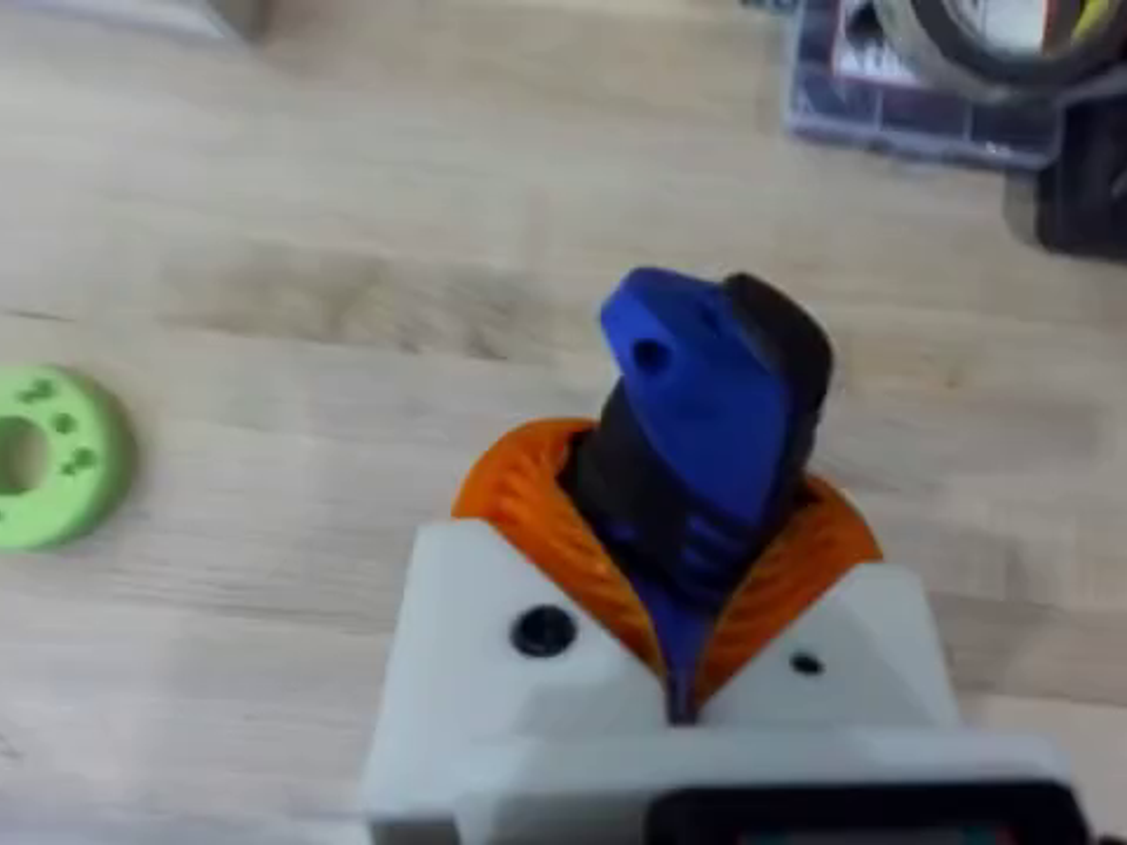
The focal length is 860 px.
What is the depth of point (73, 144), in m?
0.432
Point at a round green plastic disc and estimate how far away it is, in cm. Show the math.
Position in the image: (24, 458)
Edge pixels: (24, 367), (24, 548)
Size in the image = 548 − 367 = 181 px
Real size ≈ 8.5 cm
Depth = focal length × real size ÷ size in the image = 860 × 8.5 ÷ 181 = 40.4 cm
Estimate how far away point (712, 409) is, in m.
0.167
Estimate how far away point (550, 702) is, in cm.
12.6
